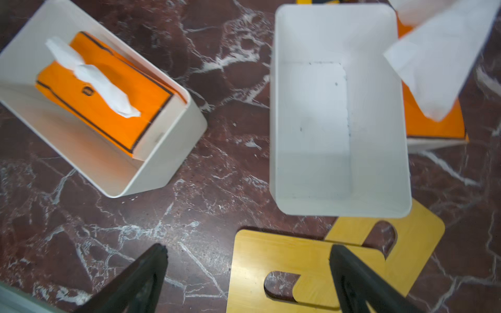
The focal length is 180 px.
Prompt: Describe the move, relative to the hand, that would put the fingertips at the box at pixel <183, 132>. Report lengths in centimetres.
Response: To get to the box at pixel <183, 132>: 7.5 centimetres left, 1.7 centimetres up and 13.3 centimetres forward.

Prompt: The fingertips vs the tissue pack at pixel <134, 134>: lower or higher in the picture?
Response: In the picture, the fingertips appear lower than the tissue pack at pixel <134, 134>.

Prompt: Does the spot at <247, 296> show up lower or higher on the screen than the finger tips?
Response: In the photo, the spot at <247, 296> appears lower than the finger tips.

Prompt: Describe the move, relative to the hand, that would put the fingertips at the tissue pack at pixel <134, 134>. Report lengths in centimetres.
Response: To get to the tissue pack at pixel <134, 134>: 12.7 centimetres left, 1.8 centimetres up and 12.2 centimetres forward.

